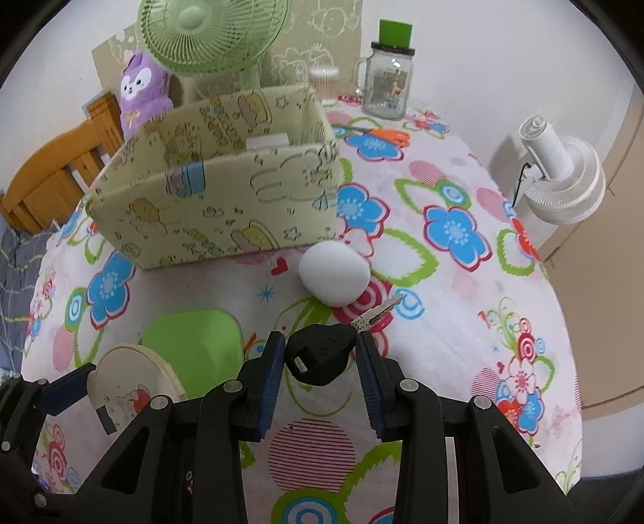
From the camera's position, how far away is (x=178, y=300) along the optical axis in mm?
189

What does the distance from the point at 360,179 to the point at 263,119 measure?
13.0 cm

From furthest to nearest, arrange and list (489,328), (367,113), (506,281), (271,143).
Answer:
(367,113), (271,143), (506,281), (489,328)

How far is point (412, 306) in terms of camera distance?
0.610ft

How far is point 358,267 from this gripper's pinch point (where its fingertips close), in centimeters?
7.5

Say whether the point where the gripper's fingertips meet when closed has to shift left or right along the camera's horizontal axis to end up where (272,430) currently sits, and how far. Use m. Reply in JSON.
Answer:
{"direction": "left", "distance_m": 0.033}

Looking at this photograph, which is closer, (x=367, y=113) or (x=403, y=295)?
(x=403, y=295)

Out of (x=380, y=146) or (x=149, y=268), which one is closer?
(x=149, y=268)

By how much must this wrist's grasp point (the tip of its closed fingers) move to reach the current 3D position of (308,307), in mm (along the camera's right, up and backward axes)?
(-10, 13, -58)

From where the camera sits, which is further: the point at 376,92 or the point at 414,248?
the point at 376,92

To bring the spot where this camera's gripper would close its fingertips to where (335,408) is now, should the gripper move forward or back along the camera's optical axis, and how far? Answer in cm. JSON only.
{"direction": "forward", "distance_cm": 2.0}

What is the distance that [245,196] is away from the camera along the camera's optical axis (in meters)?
0.150

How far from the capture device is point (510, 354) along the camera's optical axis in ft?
0.525

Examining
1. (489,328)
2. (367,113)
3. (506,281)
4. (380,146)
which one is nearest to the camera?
(489,328)

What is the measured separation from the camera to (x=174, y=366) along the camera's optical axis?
0.154 meters

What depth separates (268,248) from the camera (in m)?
0.203

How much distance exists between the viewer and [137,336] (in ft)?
0.560

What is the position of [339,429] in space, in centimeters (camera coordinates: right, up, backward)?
(1.2, -10.1, -14.2)

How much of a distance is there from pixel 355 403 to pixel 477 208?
0.255 metres

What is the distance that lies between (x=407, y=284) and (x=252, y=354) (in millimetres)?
134

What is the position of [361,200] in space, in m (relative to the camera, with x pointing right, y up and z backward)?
(0.043, 0.078, -0.246)

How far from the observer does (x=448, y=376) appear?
0.514 feet

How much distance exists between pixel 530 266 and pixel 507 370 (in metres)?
0.132

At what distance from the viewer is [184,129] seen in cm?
21.6

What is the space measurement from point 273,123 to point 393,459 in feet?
1.080

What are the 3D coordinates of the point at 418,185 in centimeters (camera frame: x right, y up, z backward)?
(11.5, 10.7, -26.2)

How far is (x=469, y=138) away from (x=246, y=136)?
606mm
